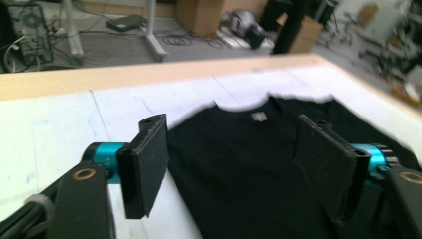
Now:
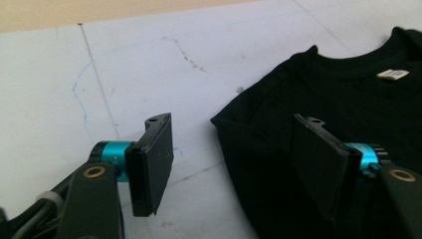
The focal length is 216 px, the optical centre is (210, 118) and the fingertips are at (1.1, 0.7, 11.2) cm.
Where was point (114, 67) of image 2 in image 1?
[109, 112]
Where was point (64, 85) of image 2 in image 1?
[83, 119]
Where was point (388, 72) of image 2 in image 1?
[257, 116]
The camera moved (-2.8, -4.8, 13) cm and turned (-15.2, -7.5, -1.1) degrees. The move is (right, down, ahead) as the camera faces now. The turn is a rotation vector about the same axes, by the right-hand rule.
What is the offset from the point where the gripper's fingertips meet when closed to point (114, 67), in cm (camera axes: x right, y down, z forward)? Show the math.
In image 1: (109, 112)
Lens distortion: small
Without the rotation = (109, 112) rotated by (15.2, 7.5, 1.1) degrees = (139, 53)
Shift in x = 139 - 114 = 25 px
Pixels from centre = 139 - 210 = -71 px
Depth = (focal length · move right - pixels from centre · move ahead) / shift = (216 · (-2.8) - (-71) · 13) / 25 = (-604.8 - (-923)) / 25 = 318.2 / 25 = 12.7 cm
Right of the camera = (x - centre x) · depth / focal length = (114 - 210) · 12.7 / 216 = -5.6 cm
Down from the camera = (y - centre y) · depth / focal length = (67 - 118) · 12.7 / 216 = -3.0 cm
From the fingertips = (right, down, depth) - fingertips = (-5.6, -3.0, 12.7) - (1.1, 0.7, 11.2) = (-6.7, -3.7, 1.5) cm
Is that point where the fingertips would close? no
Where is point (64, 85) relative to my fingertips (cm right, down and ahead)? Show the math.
In image 1: (83, 119)
Lens distortion: small
Without the rotation = (83, 119) rotated by (15.2, 7.5, 1.1) degrees = (116, 60)
Shift in x = 116 - 64 = 52 px
Pixels from centre = 116 - 210 = -94 px
Depth = (focal length · move right - pixels from centre · move ahead) / shift = (216 · (-2.8) - (-94) · 13) / 52 = (-604.8 - (-1222)) / 52 = 617.2 / 52 = 11.9 cm
Right of the camera = (x - centre x) · depth / focal length = (64 - 210) · 11.9 / 216 = -8.0 cm
Down from the camera = (y - centre y) · depth / focal length = (85 - 118) · 11.9 / 216 = -1.8 cm
From the fingertips = (right, down, depth) - fingertips = (-8.0, -1.8, 11.9) - (1.1, 0.7, 11.2) = (-9.1, -2.5, 0.7) cm
Is that point where the fingertips would close? no
